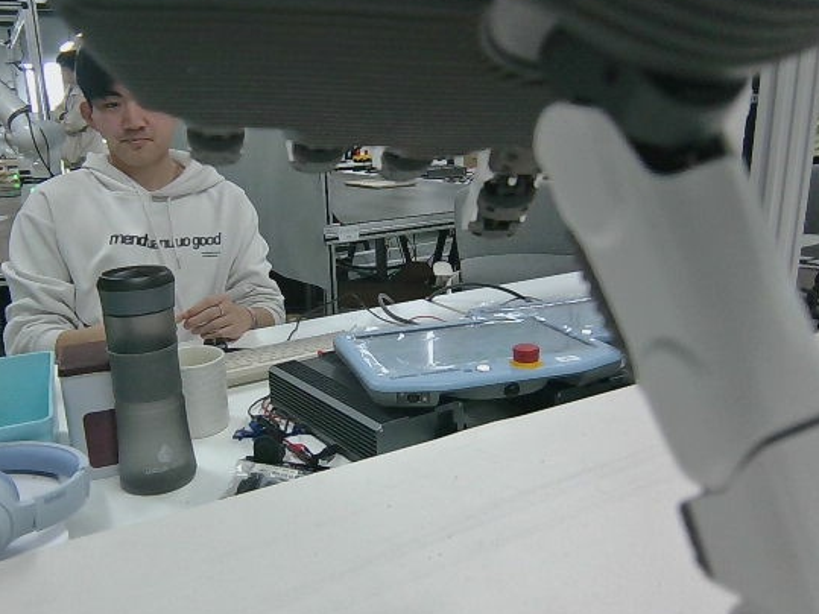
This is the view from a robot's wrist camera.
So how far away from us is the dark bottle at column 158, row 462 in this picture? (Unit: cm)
It's about 72.7 centimetres away.
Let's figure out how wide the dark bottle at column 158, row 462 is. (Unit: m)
Maybe 0.066 metres.
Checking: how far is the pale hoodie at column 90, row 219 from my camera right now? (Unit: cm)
Close to 136.3 centimetres.
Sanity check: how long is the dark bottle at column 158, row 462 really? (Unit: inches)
It's about 9.3 inches long.
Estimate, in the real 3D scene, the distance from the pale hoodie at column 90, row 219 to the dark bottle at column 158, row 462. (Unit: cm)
77.8 centimetres
